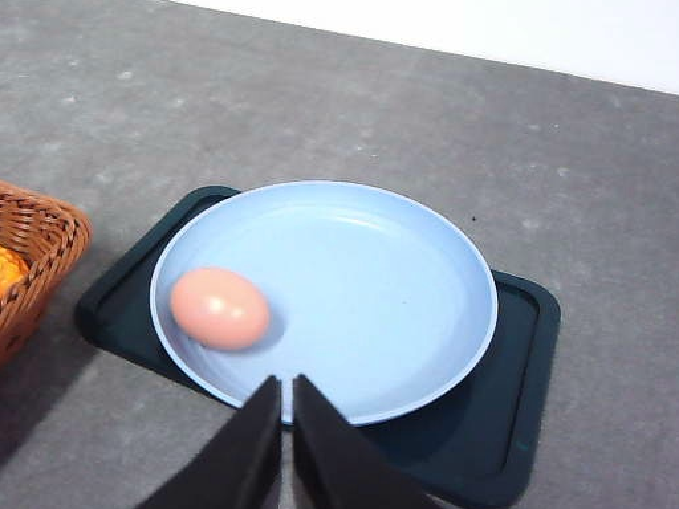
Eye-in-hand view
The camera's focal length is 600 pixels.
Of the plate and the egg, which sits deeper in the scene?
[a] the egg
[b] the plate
b
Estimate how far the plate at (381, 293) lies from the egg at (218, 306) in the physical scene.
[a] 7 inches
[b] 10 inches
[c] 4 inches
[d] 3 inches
c
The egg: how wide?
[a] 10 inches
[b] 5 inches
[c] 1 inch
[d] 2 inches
d
